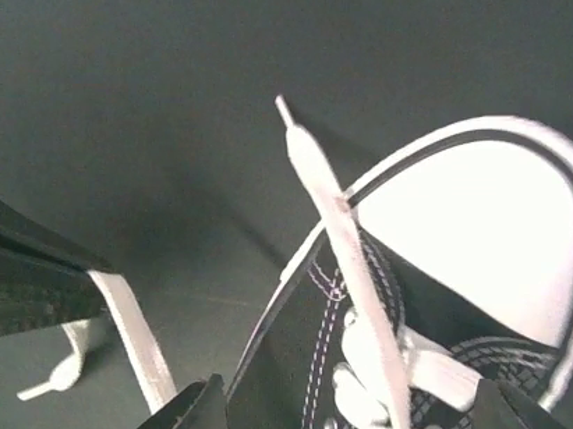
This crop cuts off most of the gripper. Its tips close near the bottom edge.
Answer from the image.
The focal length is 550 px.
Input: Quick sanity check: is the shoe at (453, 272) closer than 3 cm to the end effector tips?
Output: No.
